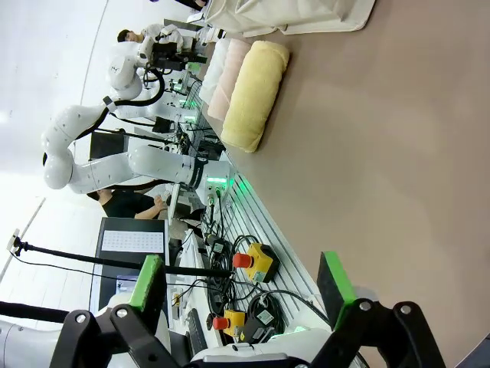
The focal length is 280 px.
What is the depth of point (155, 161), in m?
0.96
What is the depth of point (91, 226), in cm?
363.4
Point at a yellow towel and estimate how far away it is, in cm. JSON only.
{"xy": [266, 60], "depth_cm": 46.4}
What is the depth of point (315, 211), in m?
0.35
